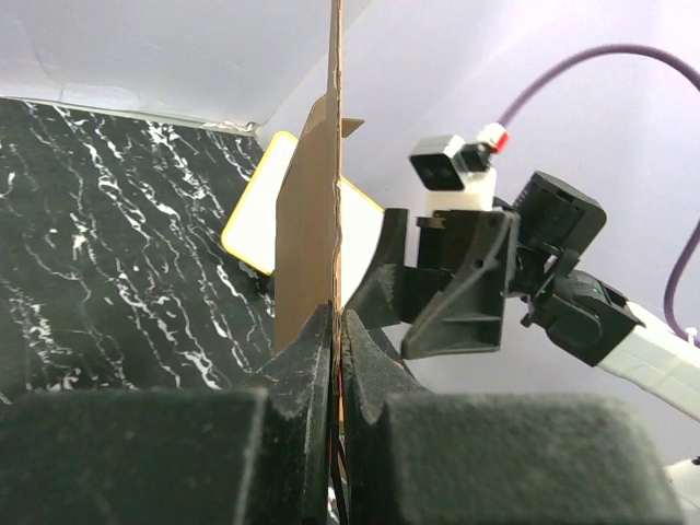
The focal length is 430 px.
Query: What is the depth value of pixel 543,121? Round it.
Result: About 68 centimeters.
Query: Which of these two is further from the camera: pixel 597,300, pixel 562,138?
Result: Pixel 562,138.
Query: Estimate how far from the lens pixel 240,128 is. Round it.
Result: About 88 centimeters.
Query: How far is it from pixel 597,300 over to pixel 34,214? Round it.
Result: About 56 centimeters.
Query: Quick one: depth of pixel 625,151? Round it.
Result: About 63 centimeters.
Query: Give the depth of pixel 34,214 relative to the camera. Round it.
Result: About 45 centimeters.
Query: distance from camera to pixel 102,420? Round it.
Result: About 3 centimeters.
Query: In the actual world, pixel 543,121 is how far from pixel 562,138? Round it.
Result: About 4 centimeters.
